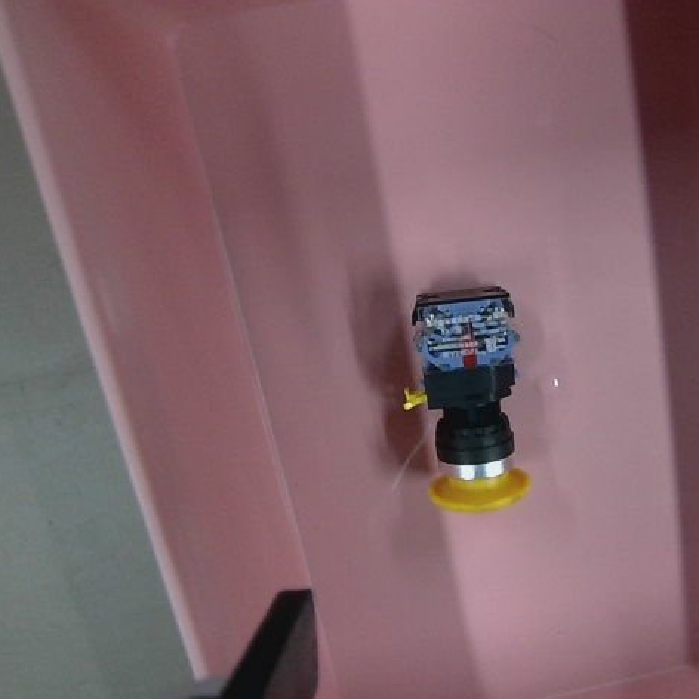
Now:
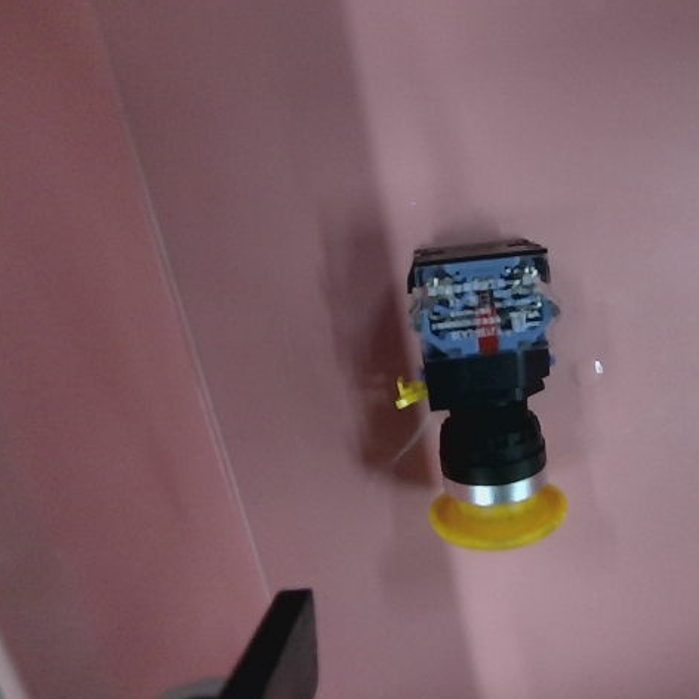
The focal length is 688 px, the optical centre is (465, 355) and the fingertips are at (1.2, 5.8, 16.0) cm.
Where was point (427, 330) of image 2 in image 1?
[425, 351]
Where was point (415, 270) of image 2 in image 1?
[417, 309]
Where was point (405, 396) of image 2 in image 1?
[410, 400]
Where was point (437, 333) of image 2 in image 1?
[433, 353]
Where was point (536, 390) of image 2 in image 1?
[506, 395]
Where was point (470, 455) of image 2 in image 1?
[457, 442]
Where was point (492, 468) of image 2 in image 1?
[473, 451]
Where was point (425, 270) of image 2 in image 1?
[424, 309]
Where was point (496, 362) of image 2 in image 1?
[475, 374]
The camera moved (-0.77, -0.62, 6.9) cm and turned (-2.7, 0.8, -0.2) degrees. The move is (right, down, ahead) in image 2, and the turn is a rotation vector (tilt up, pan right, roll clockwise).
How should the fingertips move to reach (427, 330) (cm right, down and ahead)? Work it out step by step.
Match in image 1: (425, 351)
Lens distortion: small, but the point shifts too little to triangulate reliably
Depth by eye ~ 16.8 cm
Right of the camera = (x - centre x) * depth / focal length = (427 - 465) * 16.8 / 688 = -0.9 cm
Down from the camera = (y - centre y) * depth / focal length = (330 - 355) * 16.8 / 688 = -0.6 cm
From the fingertips = (right, down, depth) - fingertips = (-0.9, -0.6, 16.8) - (1.2, 5.8, 16.0) = (-2.1, -6.4, 0.8) cm
Is that point where the fingertips would close? no
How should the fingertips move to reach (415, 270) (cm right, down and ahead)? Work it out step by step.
Match in image 1: (417, 309)
Lens distortion: small
Without the rotation = (417, 309) rotated by (2.7, -0.8, 0.2) degrees = (407, 276)
Shift in x = 407 - 415 = -8 px, too small to triangulate
Depth by eye ~ 16.8 cm
Right of the camera = (x - centre x) * depth / focal length = (415 - 465) * 16.8 / 688 = -1.2 cm
Down from the camera = (y - centre y) * depth / focal length = (270 - 355) * 16.8 / 688 = -2.1 cm
From the fingertips = (right, down, depth) - fingertips = (-1.2, -2.1, 16.8) - (1.2, 5.8, 16.0) = (-2.4, -7.9, 0.8) cm
Is that point where the fingertips would close? no
